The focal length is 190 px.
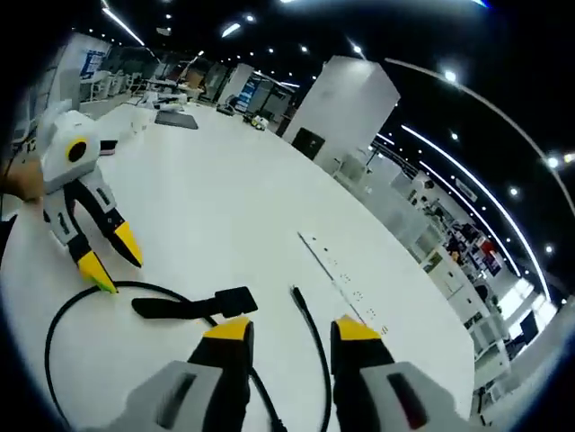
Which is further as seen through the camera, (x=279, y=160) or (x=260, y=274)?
(x=279, y=160)

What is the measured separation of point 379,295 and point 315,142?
265.7cm

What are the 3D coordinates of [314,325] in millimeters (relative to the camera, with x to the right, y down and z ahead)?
(32, 125, 219)

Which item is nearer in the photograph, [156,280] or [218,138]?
[156,280]

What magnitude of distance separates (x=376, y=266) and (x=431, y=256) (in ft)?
5.72

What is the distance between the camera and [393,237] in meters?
0.75

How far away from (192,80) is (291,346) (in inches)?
219.03

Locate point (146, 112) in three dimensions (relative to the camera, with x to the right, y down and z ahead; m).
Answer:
(-0.387, -0.311, 0.327)

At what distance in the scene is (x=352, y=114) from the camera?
2.42 meters

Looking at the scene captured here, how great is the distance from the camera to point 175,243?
21.7 centimetres

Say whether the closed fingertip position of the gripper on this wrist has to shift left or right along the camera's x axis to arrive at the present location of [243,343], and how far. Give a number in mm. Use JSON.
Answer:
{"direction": "left", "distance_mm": 33}

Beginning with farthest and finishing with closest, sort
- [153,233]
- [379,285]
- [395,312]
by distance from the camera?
1. [379,285]
2. [395,312]
3. [153,233]

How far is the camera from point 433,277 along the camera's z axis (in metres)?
1.58

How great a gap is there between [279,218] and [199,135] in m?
0.49

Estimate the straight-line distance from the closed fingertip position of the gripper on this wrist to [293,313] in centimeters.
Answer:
11.3

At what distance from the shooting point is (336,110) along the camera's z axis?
8.046 feet

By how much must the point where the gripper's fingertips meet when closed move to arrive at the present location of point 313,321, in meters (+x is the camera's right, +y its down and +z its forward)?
(0.018, 0.065, 0.094)

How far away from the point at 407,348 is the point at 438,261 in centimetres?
196.0

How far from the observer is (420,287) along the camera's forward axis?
0.49 meters

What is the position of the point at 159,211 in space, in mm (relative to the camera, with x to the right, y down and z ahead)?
(-200, -25, 239)

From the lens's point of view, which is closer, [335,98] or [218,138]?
[218,138]

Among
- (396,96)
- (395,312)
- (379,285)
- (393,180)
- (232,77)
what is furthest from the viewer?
(232,77)

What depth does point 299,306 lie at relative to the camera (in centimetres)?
24.1

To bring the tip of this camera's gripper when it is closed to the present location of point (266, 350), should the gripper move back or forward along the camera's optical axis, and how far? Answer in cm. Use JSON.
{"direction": "forward", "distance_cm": 4.2}

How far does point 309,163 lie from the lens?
1026mm

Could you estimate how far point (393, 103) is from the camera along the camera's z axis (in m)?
2.44

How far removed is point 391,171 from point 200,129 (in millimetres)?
2118
